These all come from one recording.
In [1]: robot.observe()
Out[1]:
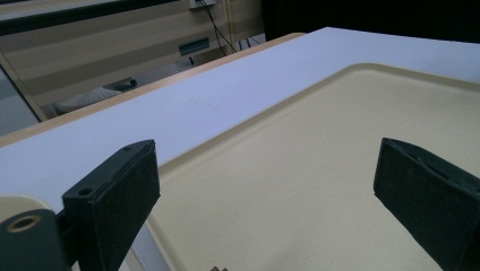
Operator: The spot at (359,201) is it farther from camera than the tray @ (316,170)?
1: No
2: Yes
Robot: 1: No
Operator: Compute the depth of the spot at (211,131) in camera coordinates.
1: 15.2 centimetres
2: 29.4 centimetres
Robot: 2: 29.4 centimetres
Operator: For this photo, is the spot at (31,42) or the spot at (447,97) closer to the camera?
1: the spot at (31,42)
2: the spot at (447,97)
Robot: 2: the spot at (447,97)
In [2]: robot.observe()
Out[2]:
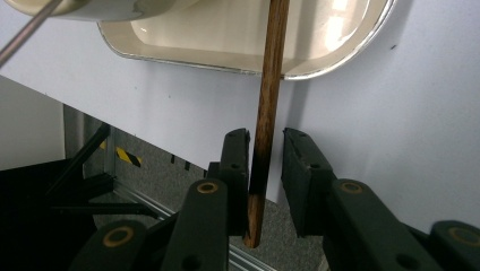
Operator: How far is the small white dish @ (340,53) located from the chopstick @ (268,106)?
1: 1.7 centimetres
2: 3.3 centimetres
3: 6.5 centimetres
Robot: 2: 3.3 centimetres
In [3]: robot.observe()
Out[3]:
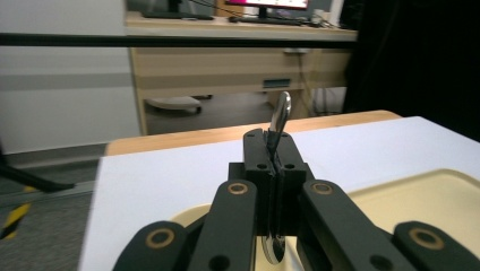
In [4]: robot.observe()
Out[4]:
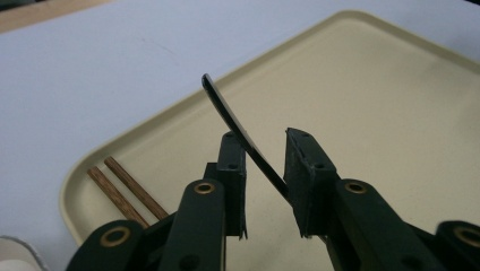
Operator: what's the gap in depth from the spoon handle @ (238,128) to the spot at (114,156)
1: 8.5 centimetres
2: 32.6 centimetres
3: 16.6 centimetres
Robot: 1: 8.5 centimetres
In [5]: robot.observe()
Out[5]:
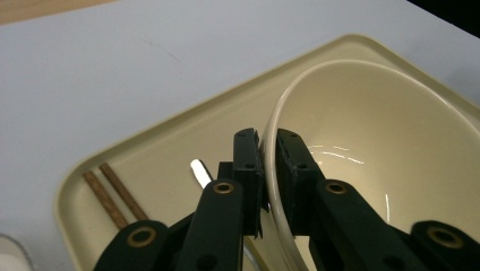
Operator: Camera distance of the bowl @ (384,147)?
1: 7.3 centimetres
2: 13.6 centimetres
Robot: 2: 13.6 centimetres
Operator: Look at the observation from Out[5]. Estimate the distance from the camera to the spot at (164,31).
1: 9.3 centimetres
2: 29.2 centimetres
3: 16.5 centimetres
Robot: 2: 29.2 centimetres
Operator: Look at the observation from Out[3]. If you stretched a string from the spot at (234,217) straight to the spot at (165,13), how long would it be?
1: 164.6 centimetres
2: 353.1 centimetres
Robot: 1: 164.6 centimetres
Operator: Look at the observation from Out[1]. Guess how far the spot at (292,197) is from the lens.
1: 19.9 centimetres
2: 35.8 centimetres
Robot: 1: 19.9 centimetres
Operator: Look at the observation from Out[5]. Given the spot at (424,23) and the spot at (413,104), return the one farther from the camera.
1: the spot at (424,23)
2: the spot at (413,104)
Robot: 1: the spot at (424,23)
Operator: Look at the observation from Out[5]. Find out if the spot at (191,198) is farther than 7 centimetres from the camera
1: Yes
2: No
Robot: 1: Yes
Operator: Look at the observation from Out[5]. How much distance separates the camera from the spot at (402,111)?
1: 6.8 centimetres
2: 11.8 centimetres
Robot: 2: 11.8 centimetres
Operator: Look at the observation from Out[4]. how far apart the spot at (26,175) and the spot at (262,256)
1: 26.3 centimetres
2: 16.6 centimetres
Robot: 2: 16.6 centimetres
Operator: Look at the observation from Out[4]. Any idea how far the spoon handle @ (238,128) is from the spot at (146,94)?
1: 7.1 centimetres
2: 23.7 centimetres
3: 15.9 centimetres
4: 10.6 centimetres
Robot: 3: 15.9 centimetres
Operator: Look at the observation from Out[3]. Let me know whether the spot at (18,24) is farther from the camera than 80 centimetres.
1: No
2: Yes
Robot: 2: Yes
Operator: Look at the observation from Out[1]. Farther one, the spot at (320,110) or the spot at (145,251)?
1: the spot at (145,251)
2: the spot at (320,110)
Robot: 2: the spot at (320,110)
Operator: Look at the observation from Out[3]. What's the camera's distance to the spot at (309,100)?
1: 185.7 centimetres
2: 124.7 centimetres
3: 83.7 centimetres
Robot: 1: 185.7 centimetres
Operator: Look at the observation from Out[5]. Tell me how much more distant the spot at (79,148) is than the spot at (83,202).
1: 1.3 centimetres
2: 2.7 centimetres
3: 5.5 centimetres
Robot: 2: 2.7 centimetres
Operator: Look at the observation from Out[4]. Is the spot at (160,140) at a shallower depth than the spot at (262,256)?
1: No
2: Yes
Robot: 1: No
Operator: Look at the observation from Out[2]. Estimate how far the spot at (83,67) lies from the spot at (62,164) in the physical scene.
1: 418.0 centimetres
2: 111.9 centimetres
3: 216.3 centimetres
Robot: 2: 111.9 centimetres
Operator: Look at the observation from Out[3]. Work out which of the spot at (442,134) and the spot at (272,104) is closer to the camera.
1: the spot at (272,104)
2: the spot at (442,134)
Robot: 2: the spot at (442,134)
